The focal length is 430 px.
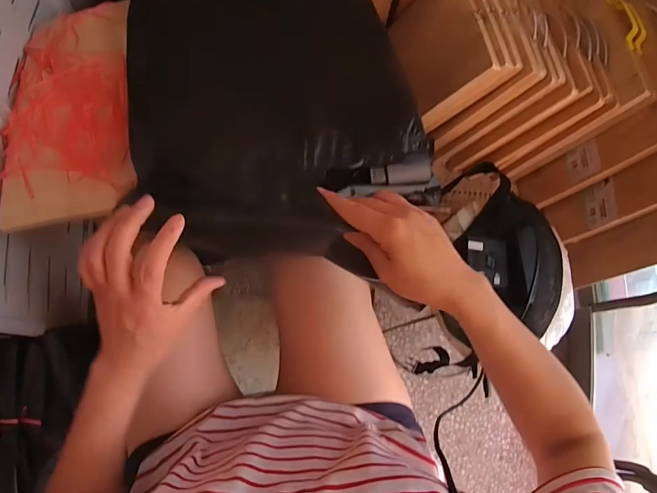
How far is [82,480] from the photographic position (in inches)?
11.98

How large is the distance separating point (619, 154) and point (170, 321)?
0.789m

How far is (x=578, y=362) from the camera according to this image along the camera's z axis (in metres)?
0.921

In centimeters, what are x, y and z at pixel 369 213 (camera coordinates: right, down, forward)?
(3.7, -2.9, 38.0)

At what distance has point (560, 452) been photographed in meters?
0.316

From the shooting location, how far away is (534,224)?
64.8cm

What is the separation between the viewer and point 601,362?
0.908 m

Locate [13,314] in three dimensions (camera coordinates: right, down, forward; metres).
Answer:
(-0.507, 0.105, 0.556)

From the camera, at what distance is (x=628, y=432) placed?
74.7 centimetres

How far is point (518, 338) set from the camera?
1.137 ft

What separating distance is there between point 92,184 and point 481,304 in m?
0.492

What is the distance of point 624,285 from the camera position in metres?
1.014

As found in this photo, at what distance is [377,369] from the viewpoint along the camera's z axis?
1.714 ft

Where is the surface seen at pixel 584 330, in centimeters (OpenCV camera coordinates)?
(64.6, 19.8, 92.9)

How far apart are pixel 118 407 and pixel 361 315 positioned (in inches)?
11.90

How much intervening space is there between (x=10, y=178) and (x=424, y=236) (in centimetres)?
58.2
